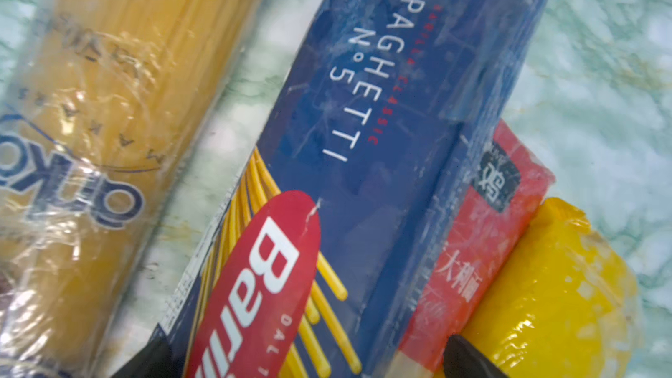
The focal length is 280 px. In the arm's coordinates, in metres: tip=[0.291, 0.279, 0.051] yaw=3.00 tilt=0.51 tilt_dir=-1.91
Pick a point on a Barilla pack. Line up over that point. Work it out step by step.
Barilla pack: at (289, 324)
Spot straight below the gripper: (304, 350)
Error right in the picture ≈ -0.006 m
Error up in the picture ≈ 0.019 m
Picture right, in the arm's axes = (cos(yaw), sin(yaw)) = (cos(3.00), sin(3.00)) = (-0.990, 0.141)
Picture up, in the arm's axes = (-sin(yaw), cos(yaw)) = (-0.141, -0.990)
Move = error right × picture right + error up × picture up = -0.006 × (-0.990, 0.141) + 0.019 × (-0.141, -0.990) = (0.003, -0.020) m
Target = tip + move = (0.291, 0.279) + (0.003, -0.020) = (0.294, 0.259) m
Length of the move = √(0.003² + (-0.020)²) = 0.02022 m
Already lined up (within 0.02 m)? 0.02022 ≥ 0.02, so no
